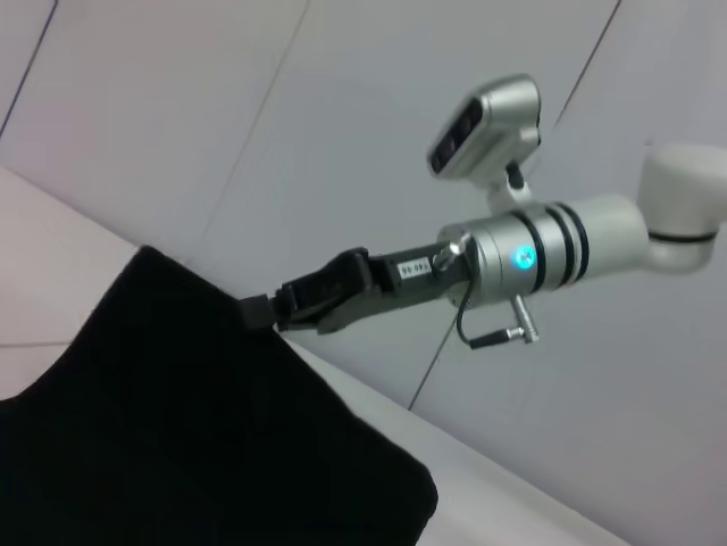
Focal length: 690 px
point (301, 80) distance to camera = 933 millimeters
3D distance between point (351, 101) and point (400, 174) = 118 millimeters
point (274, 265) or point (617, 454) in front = Point (617, 454)
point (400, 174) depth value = 893 millimeters
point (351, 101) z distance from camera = 912 millimeters
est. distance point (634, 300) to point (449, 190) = 254 millimeters
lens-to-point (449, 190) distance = 873 millimeters
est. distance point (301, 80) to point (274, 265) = 252 millimeters
